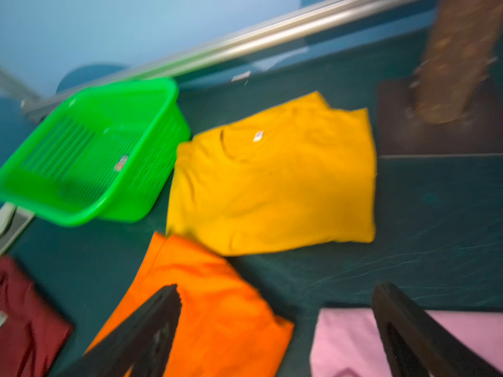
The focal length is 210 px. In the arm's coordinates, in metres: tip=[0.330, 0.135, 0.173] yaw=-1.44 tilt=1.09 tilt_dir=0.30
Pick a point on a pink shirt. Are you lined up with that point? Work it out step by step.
Pink shirt: pixel (346, 340)
Where the gripper would land, going straight down: (320, 326)
Error right in the image ≈ 0.025 m
Error up in the image ≈ -0.012 m
Image right, in the arm's axes = (cos(yaw), sin(yaw)) = (cos(-1.44), sin(-1.44)) = (0.130, -0.991)
Image up, in the arm's axes = (-sin(yaw), cos(yaw)) = (0.991, 0.130)
Move = error right × image right + error up × image up = 0.025 × (0.130, -0.991) + (-0.012) × (0.991, 0.130) = (-0.009, -0.026) m
New position = tip + move = (0.330, 0.135) + (-0.009, -0.026) = (0.321, 0.109) m
Distance to move = √((-0.009)² + (-0.026)²) = 0.028 m
Lined up (within 0.02 m)? 0.028 ≥ 0.02, so no
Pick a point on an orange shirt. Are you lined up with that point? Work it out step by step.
Orange shirt: pixel (206, 295)
Where the gripper would land, going straight down: (320, 326)
Error right in the image ≈ -0.131 m
Error up in the image ≈ 0.030 m
Image right, in the arm's axes = (cos(yaw), sin(yaw)) = (cos(-1.44), sin(-1.44)) = (0.130, -0.991)
Image up, in the arm's axes = (-sin(yaw), cos(yaw)) = (0.991, 0.130)
Move = error right × image right + error up × image up = -0.131 × (0.130, -0.991) + 0.030 × (0.991, 0.130) = (0.013, 0.134) m
New position = tip + move = (0.330, 0.135) + (0.013, 0.134) = (0.343, 0.269) m
Distance to move = √(0.013² + 0.134²) = 0.135 m
Lined up (within 0.02 m)? 0.135 ≥ 0.02, so no
